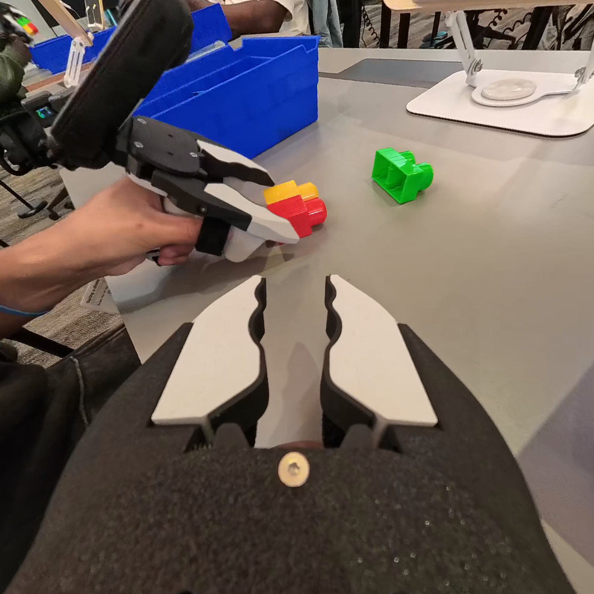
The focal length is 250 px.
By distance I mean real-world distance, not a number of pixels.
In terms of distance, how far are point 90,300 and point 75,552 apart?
779 mm

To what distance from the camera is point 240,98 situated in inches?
13.12

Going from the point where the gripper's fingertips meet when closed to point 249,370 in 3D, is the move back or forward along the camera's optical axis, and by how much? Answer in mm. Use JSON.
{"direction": "back", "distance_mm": 69}

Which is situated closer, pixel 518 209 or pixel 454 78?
pixel 518 209

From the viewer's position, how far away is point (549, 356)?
0.161m

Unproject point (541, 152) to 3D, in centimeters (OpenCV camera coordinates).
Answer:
(27.1, -16.0, 27.6)

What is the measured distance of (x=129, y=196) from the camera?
203 mm

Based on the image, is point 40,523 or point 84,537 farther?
point 40,523

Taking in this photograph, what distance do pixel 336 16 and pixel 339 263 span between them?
1.458 meters

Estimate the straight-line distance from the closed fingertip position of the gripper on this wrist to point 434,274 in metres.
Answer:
0.137

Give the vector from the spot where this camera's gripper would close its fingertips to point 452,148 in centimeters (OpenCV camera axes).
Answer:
(19.6, -17.7, 17.0)

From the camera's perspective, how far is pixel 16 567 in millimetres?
168

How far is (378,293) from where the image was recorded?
0.700 ft

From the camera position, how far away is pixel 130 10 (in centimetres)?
12.8

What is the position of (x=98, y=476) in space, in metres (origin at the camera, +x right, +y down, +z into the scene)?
(-0.041, 0.037, 0.051)

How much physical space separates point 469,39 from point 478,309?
1.360 ft

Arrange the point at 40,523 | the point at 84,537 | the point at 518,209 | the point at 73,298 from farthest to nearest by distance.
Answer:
the point at 73,298 → the point at 518,209 → the point at 40,523 → the point at 84,537

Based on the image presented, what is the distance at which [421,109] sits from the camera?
0.382m

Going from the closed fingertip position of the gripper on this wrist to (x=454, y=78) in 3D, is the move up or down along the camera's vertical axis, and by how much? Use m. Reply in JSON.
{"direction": "up", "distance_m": 0.359}

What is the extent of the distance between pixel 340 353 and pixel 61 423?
31.8 centimetres

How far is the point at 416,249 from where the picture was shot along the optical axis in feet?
0.764

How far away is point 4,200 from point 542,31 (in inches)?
183.26

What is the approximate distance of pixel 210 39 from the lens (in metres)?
0.747

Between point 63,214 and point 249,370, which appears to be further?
point 63,214

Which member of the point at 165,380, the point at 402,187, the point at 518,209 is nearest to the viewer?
the point at 165,380

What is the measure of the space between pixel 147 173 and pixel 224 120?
0.713 feet

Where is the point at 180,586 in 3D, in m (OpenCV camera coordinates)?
(-0.017, 0.042, 0.036)
